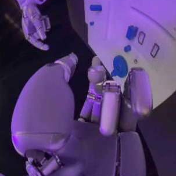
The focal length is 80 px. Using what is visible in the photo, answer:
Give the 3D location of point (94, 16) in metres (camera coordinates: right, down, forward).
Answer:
(0.029, -0.197, 0.226)

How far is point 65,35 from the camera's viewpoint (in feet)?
2.551

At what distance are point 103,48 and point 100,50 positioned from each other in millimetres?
22

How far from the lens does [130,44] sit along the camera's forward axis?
171 mm

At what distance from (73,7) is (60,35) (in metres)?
0.482

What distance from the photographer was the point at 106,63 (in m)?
0.310

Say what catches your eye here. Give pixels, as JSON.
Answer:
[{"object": "board", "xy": [173, 6]}]

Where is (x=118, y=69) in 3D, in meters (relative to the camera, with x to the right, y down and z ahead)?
(0.096, -0.043, 0.231)

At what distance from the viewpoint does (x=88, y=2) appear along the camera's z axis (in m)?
0.213

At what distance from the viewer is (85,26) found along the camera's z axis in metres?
0.340

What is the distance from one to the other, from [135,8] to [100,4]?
117 millimetres

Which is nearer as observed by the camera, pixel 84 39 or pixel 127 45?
pixel 127 45

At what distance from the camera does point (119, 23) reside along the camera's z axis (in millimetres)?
165

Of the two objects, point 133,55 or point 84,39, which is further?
point 84,39

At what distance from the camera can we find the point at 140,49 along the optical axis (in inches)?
5.64

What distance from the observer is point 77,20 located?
1.282 ft

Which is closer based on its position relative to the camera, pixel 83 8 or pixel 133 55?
pixel 133 55

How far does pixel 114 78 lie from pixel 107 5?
0.639 feet
